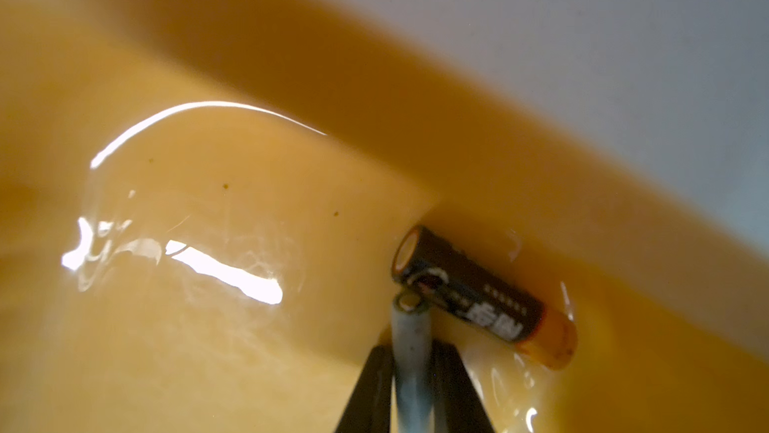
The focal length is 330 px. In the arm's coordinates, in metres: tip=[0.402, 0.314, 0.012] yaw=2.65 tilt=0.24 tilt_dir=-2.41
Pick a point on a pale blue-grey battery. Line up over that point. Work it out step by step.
Pale blue-grey battery: pixel (413, 370)
Spot straight below the gripper: (408, 361)
Error right in the picture ≈ 0.000 m
Error up in the picture ≈ 0.006 m (as if seen from straight overhead; perspective puts the point's pixel below the landing spot)
Picture right, in the arm's axes = (cos(yaw), sin(yaw)) = (cos(2.65), sin(2.65)) = (-0.882, 0.472)
Picture up, in the arm's axes = (-sin(yaw), cos(yaw)) = (-0.472, -0.882)
Move = error right × picture right + error up × picture up = 0.000 × (-0.882, 0.472) + 0.006 × (-0.472, -0.882) = (-0.003, -0.005) m
Target = tip + move = (0.402, 0.314) + (-0.003, -0.005) = (0.399, 0.309) m
Length of the move = √((-0.003)² + (-0.005)²) = 0.006 m
Already lined up (within 0.02 m)? 0.006 < 0.02, so yes
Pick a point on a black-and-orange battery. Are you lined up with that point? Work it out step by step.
Black-and-orange battery: pixel (484, 299)
Spot straight below the gripper: (408, 361)
Error right in the picture ≈ 0.016 m
Error up in the picture ≈ 0.027 m
Picture right, in the arm's axes = (cos(yaw), sin(yaw)) = (cos(2.65), sin(2.65)) = (-0.882, 0.472)
Picture up, in the arm's axes = (-sin(yaw), cos(yaw)) = (-0.472, -0.882)
Move = error right × picture right + error up × picture up = 0.016 × (-0.882, 0.472) + 0.027 × (-0.472, -0.882) = (-0.027, -0.016) m
Target = tip + move = (0.402, 0.314) + (-0.027, -0.016) = (0.375, 0.298) m
Length of the move = √((-0.027)² + (-0.016)²) = 0.031 m
Lined up (within 0.02 m)? 0.031 ≥ 0.02, so no
